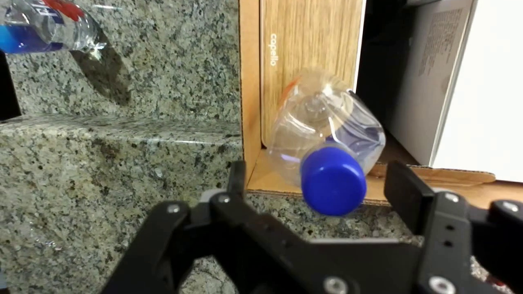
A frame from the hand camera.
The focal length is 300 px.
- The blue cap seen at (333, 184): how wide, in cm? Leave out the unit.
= 2.9
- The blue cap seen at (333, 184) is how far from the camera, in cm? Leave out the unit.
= 13.7
